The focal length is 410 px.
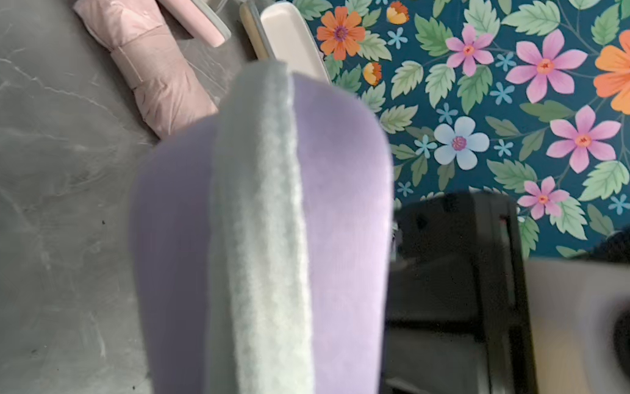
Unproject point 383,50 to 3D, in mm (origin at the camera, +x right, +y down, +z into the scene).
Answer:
(121, -251, 737)

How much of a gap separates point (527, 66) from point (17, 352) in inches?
28.90

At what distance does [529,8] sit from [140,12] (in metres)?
0.600

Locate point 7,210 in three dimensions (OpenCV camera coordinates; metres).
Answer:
(-0.177, 0.007, 0.220)

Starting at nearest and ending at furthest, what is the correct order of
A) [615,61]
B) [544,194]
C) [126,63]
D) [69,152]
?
[69,152] → [126,63] → [615,61] → [544,194]

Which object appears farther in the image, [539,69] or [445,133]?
[445,133]

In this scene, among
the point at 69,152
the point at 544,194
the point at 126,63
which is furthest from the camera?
the point at 544,194

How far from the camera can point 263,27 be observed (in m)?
0.561

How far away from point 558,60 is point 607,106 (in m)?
0.097

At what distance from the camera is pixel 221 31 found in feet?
1.285

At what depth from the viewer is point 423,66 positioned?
2.381 feet

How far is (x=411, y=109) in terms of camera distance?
2.499 feet

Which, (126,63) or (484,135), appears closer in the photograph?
(126,63)

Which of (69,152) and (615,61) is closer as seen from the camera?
(69,152)

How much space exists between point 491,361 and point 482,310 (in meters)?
0.015

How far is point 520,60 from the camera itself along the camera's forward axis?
0.677m

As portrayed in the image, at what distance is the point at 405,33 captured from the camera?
0.714 meters

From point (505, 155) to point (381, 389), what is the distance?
653 mm

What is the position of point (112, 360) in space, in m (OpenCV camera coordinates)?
(-0.127, 0.095, 0.254)

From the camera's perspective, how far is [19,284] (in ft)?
0.710

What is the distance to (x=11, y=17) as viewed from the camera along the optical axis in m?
0.249

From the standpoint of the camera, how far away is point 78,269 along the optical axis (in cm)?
24.9

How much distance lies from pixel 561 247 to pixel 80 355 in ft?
2.532
